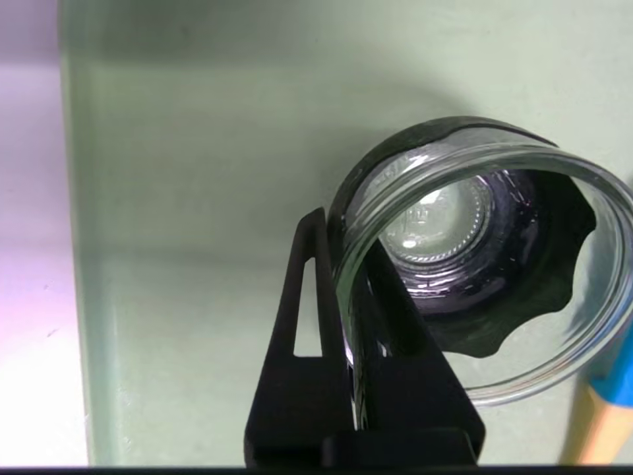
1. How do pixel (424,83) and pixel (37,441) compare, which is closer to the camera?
Pixel (424,83)
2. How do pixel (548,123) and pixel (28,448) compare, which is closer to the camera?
Pixel (548,123)
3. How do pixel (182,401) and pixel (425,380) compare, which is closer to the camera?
Pixel (425,380)
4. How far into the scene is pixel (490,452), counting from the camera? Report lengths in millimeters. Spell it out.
One hundred eighty-one millimetres
